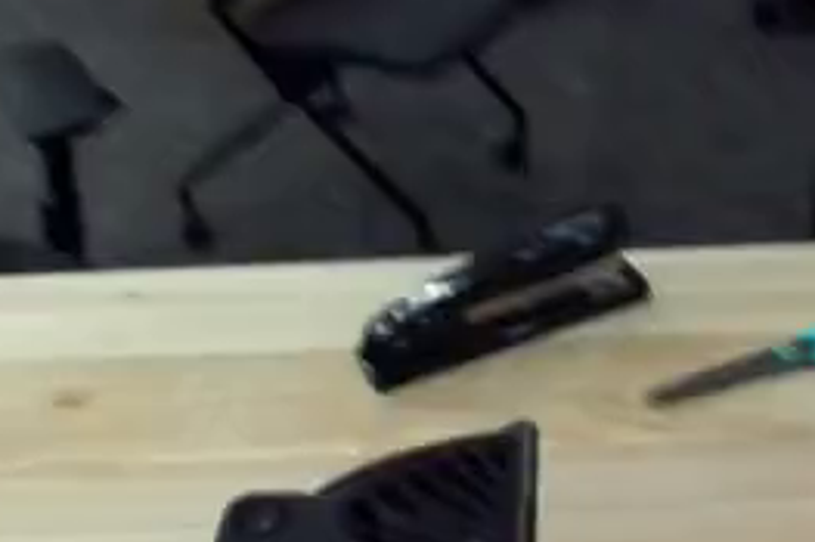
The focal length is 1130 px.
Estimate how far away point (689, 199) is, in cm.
223.8
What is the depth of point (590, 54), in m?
2.663
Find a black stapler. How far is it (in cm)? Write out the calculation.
Location: (559, 277)
Edges: (479, 254), (511, 344)
Size in pixels = √((511 - 479)² + (344 - 254)²) = 96 px
Actual size ≈ 5.8 cm
Depth = focal length × actual size / size in pixels = 1130 × 5.8 / 96 = 68.3 cm
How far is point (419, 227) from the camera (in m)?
2.061
